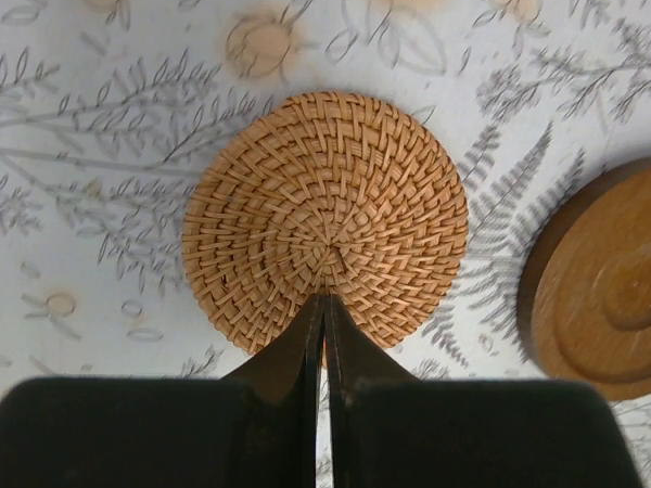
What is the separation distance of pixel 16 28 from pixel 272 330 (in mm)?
115

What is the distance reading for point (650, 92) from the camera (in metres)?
0.152

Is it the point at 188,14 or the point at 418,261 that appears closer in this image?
the point at 188,14

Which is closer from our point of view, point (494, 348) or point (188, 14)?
point (188, 14)

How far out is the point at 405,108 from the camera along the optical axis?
5.48 inches

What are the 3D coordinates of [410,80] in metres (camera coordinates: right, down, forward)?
(0.028, -0.053, 0.137)

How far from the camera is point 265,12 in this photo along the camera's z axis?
124mm

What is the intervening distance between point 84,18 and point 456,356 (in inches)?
6.84

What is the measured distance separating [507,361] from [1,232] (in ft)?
0.640

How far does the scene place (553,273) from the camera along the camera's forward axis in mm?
158

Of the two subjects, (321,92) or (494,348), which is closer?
(321,92)

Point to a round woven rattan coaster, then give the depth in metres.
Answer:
(326, 217), 0.141 metres

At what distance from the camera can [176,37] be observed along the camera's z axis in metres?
0.122

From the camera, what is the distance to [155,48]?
122 mm

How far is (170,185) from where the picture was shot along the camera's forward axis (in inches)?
5.31

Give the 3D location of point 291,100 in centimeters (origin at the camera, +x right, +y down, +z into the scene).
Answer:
(-1.1, -4.5, 13.2)

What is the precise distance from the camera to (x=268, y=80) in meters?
0.130

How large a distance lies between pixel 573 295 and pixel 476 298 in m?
0.038
